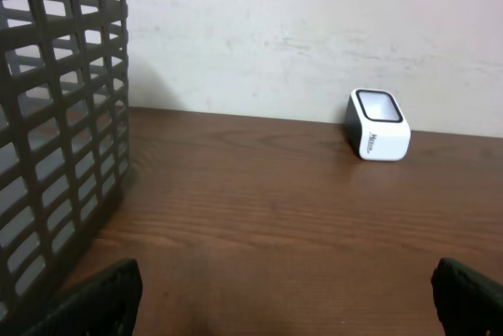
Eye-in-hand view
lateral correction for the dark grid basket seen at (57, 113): left
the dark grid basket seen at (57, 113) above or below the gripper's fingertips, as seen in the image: above
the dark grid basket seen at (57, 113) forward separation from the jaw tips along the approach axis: 12 centimeters
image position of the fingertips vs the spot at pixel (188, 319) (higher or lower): higher
